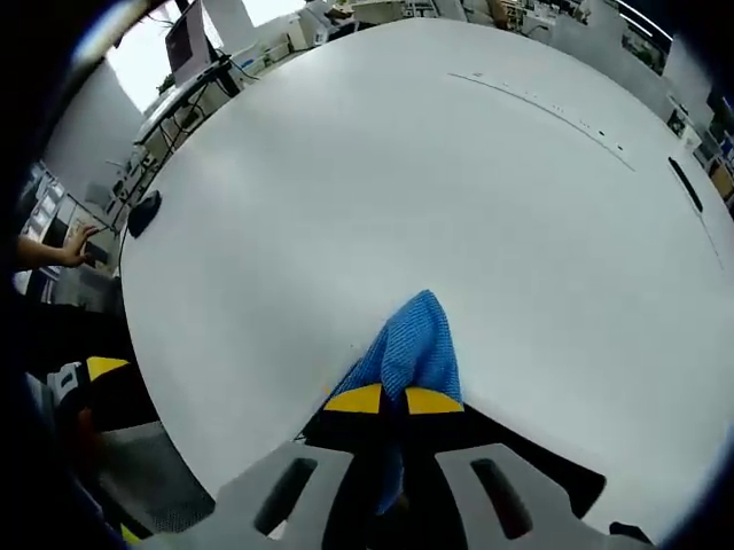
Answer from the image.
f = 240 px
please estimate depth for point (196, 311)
174 millimetres
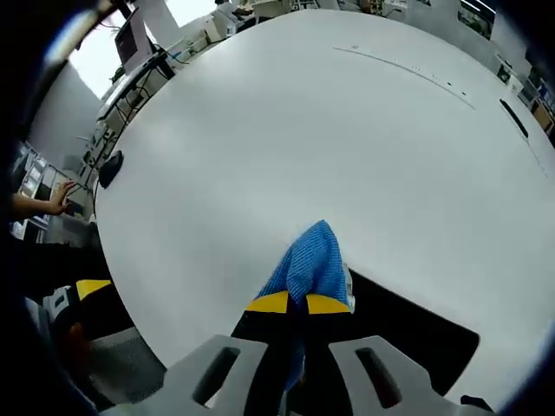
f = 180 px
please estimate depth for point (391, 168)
162 millimetres
